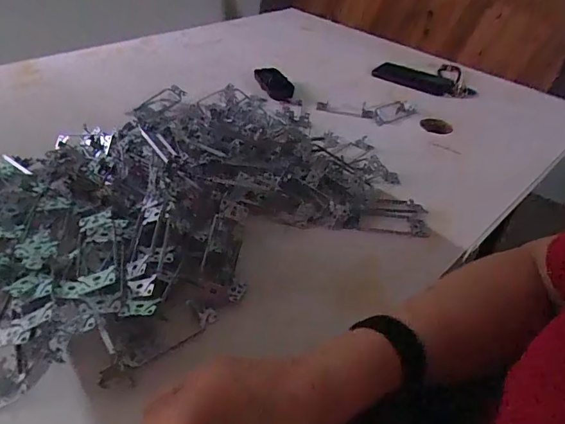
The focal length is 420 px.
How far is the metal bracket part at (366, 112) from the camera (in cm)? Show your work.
Edge pixels: (316, 109), (416, 109)
Real span: about 18.5 cm
Apparent span = 416 - 316 = 100 px
Depth = focal length * real span / apparent span = 420 * 18.5 / 100 = 77.7 cm
